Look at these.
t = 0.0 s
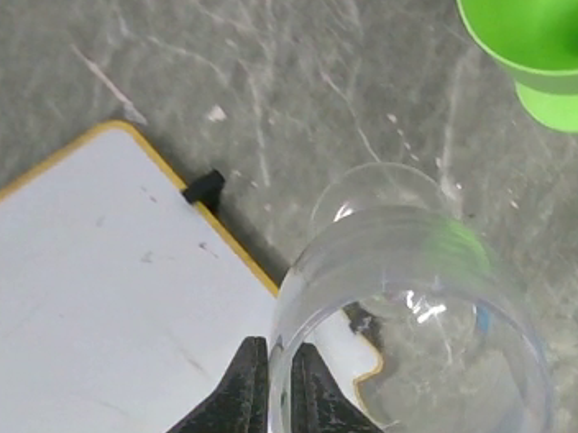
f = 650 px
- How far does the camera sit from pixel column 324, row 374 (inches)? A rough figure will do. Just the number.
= 5
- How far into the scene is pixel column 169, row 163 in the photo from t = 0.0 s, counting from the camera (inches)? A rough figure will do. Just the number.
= 20
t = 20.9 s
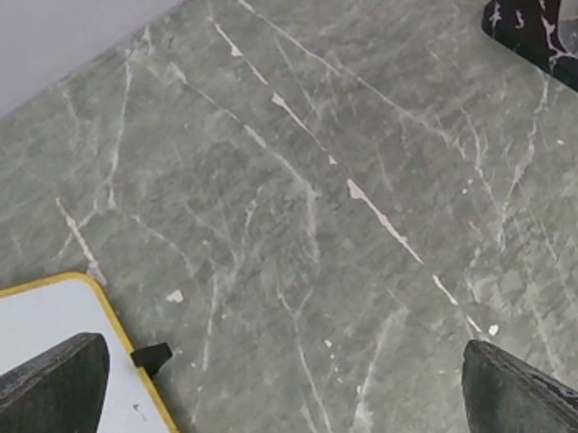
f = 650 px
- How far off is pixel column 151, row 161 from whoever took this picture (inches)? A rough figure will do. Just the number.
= 24
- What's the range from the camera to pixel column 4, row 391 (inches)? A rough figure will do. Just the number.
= 4
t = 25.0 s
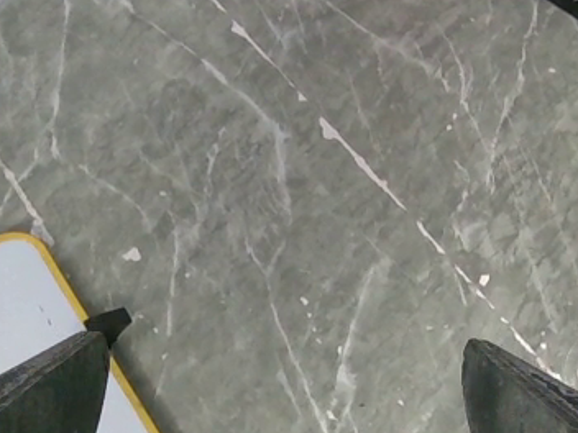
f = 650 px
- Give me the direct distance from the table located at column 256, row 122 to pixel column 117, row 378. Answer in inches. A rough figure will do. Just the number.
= 9
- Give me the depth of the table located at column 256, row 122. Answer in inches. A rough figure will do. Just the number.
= 20
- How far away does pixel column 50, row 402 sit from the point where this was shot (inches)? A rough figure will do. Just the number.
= 4
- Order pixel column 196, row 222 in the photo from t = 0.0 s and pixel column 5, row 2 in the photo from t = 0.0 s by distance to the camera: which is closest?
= pixel column 196, row 222 in the photo from t = 0.0 s
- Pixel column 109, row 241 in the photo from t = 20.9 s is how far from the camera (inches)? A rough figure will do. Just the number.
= 22
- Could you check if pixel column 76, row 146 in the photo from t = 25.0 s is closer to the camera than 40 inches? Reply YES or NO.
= YES
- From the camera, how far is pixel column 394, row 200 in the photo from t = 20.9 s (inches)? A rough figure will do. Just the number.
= 22
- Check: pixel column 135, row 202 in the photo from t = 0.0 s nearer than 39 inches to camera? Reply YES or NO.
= YES
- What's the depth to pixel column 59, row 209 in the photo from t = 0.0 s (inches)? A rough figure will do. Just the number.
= 18
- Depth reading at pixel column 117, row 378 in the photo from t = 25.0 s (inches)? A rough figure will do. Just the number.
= 17
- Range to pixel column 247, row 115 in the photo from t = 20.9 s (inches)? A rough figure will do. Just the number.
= 24
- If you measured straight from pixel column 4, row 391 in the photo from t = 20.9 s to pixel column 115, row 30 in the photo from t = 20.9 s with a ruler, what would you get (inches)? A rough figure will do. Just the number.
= 24
